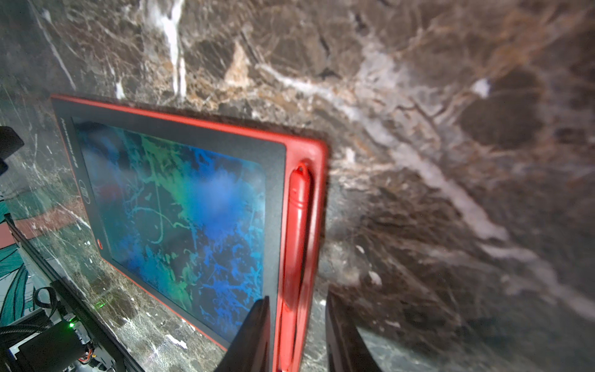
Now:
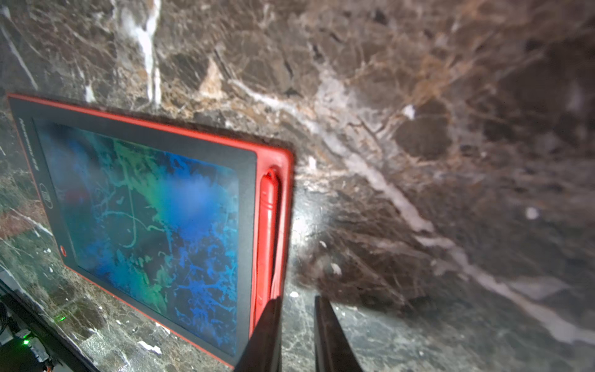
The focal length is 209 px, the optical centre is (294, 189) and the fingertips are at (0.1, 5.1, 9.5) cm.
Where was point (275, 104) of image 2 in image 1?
[308, 89]
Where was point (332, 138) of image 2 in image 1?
[375, 125]
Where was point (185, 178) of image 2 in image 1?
[210, 174]
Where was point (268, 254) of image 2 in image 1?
[297, 257]
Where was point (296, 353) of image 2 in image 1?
[324, 365]
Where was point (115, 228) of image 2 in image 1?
[144, 224]
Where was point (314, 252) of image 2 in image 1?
[348, 258]
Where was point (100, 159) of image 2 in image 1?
[129, 155]
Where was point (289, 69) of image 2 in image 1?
[326, 47]
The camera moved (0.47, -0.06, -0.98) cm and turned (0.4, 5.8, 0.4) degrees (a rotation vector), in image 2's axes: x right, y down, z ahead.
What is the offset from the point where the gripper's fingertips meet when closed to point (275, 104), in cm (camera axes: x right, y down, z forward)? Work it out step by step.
In image 1: (308, 89)
Lens distortion: small
Without the rotation = (308, 89) rotated by (-0.4, -5.8, -0.4) degrees = (286, 91)
Shift in y = 91 − 104 = -13 px
Pixels from centre = 91 − 189 = -98 px
Depth = (focal length × move down − pixels from centre × move ahead) / shift = (209 × (-0.06) − (-98) × (-0.98)) / (-13) = (-12.54 − 96.04) / (-13) = -108.58 / (-13) = 8.4 cm
Right of the camera ≈ -0.8 cm
Down from the camera ≈ -3.1 cm
From the fingertips = (right, down, depth) − fingertips = (-0.8, -3.1, 8.4) − (0.1, 5.1, 9.5) = (-0.9, -8.2, -1.1) cm
Is that point where the fingertips would close? no
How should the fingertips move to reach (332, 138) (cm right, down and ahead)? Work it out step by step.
In image 1: (375, 125)
Lens distortion: small
Without the rotation = (375, 125) rotated by (-0.4, -5.8, -0.4) degrees = (351, 128)
Shift in x = 351 − 332 = 19 px
Pixels from centre = 351 − 294 = 57 px
Depth = (focal length × move right − pixels from centre × move ahead) / shift = (209 × 0.47 − 57 × (-0.98)) / 19 = (98.23 − (-55.86)) / 19 = 154.09 / 19 = 8.1 cm
Right of the camera = (x − centre x) × depth / focal length = (332 − 294) × 8.1 / 209 = 1.5 cm
Down from the camera = (y − centre y) × depth / focal length = (138 − 189) × 8.1 / 209 = -2.0 cm
From the fingertips = (right, down, depth) − fingertips = (1.5, -2.0, 8.1) − (0.1, 5.1, 9.5) = (1.4, -7.1, -1.4) cm
Is that point where the fingertips would close? no
